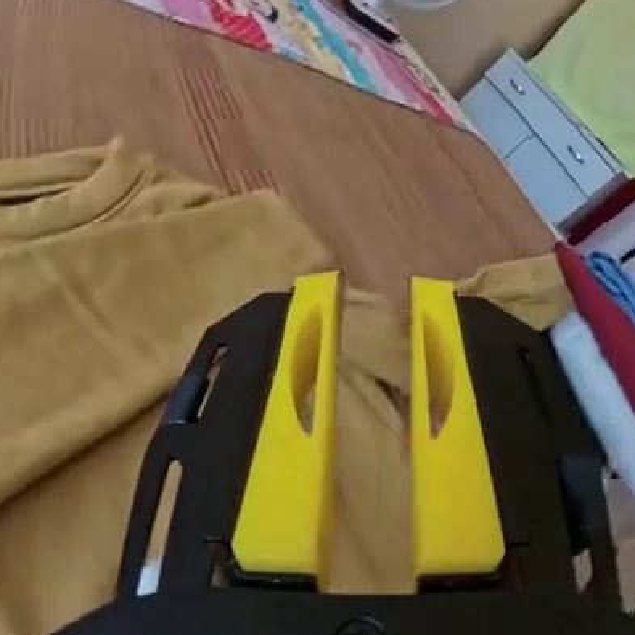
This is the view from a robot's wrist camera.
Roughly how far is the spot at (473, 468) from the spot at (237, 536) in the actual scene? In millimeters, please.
around 41 mm
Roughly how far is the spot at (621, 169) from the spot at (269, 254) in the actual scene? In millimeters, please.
around 2149 mm
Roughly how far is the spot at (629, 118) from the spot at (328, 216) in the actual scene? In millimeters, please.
around 2163 mm
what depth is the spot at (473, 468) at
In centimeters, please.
around 7.2 cm
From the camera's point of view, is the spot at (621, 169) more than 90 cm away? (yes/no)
yes
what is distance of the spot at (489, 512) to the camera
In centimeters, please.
around 6.6 cm
